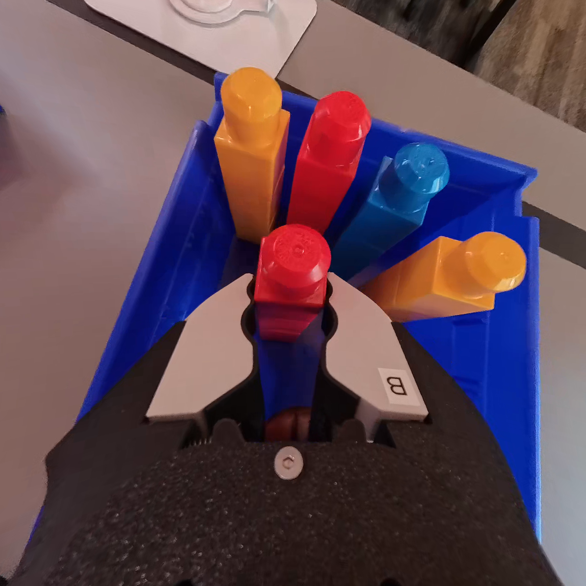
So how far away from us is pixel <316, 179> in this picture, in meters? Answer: 0.135 m
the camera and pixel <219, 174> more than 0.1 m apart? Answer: yes
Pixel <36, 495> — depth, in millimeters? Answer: 176 mm
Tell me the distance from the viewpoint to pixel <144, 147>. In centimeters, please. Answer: 24.0 cm
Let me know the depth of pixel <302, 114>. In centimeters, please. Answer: 15.2 cm
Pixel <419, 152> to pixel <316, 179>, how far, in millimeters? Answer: 50 mm
